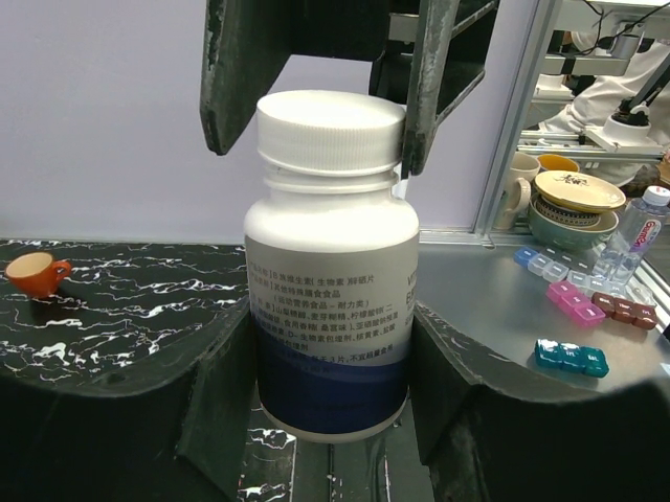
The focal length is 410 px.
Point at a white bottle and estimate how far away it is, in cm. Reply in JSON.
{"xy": [333, 243], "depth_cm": 9.8}
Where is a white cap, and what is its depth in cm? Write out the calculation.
Pixel: (325, 133)
Opposite edges: (259, 128), (401, 138)
Size in pixels = √((401 − 259)² + (138 − 128)²) = 142 px
Real size ≈ 3.5 cm
Distance from the camera = focal length × real size ÷ size in pixels = 410 × 3.5 ÷ 142 = 10.1 cm
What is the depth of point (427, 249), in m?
0.787
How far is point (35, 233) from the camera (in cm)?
79.3
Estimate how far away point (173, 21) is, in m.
0.612
